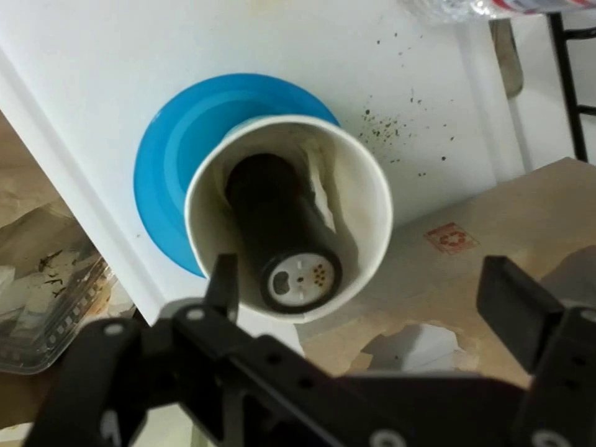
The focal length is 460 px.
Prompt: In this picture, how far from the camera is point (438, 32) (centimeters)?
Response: Somewhere near 28.3 centimeters.

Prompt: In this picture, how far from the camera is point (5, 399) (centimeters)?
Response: Somewhere near 49.8 centimeters.

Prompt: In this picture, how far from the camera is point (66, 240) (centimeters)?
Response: Somewhere near 51.7 centimeters.

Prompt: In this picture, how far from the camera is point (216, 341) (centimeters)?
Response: Somewhere near 10.2 centimeters.

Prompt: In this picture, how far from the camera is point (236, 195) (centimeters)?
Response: Somewhere near 23.8 centimeters.

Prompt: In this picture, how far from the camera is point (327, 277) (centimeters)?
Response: Somewhere near 19.6 centimeters.

